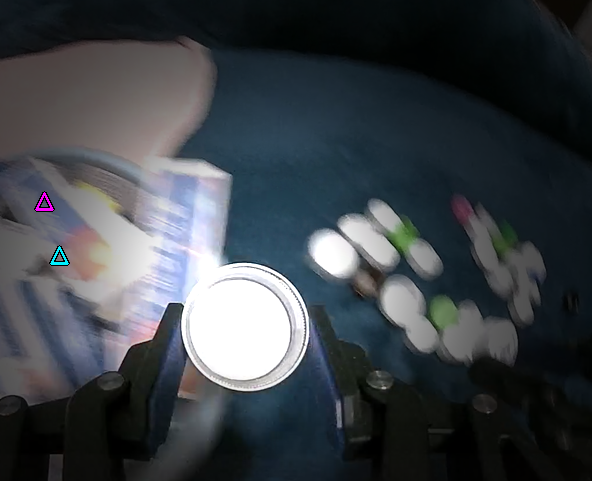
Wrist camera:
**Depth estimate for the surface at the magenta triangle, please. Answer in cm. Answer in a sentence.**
The surface at the magenta triangle is at a depth of 19.0 cm.

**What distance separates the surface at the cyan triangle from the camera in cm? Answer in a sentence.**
The distance from the camera to the surface at the cyan triangle is 17.2 cm.

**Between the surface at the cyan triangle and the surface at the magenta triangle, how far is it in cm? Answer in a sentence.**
Measured in 3D, the distance from the surface at the magenta triangle to the surface at the cyan triangle is 4.9 cm.

